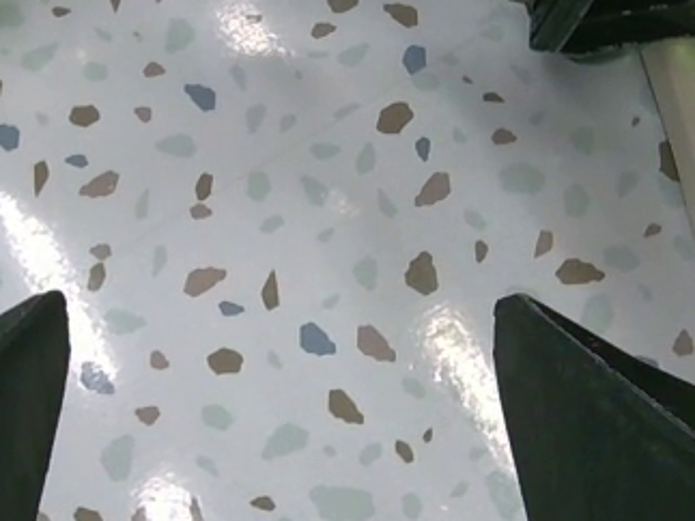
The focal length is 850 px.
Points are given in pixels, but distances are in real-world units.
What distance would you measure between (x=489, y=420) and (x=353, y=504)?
68 mm

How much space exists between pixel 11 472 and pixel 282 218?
0.29 meters

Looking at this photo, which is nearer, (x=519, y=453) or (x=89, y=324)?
(x=519, y=453)

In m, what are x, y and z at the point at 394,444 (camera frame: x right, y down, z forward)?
(0.020, 0.079, 0.374)

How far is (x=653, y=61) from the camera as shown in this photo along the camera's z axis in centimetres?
39.3

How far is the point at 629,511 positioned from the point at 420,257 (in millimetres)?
300

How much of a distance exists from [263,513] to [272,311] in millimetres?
88

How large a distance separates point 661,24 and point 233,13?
21.2 centimetres

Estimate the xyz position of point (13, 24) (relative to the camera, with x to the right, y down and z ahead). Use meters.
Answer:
(-0.178, -0.126, 0.434)

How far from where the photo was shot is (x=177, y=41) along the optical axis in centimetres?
42.6

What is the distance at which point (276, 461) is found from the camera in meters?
0.37

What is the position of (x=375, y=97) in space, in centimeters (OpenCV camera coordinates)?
(1.3, -7.9, 41.3)

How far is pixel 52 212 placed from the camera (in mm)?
407

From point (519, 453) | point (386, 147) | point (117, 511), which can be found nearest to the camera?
point (519, 453)

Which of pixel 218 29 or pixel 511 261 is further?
pixel 218 29

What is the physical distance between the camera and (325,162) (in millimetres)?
406

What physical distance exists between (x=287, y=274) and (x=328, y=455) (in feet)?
0.27

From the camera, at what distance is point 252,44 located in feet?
1.39

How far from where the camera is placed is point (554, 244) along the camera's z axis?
0.39 meters

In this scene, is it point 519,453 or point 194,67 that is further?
point 194,67

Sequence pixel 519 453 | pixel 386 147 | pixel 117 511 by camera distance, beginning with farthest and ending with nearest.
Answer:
1. pixel 386 147
2. pixel 117 511
3. pixel 519 453

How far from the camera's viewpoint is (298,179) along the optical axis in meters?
0.41

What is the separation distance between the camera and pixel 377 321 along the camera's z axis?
0.39 m
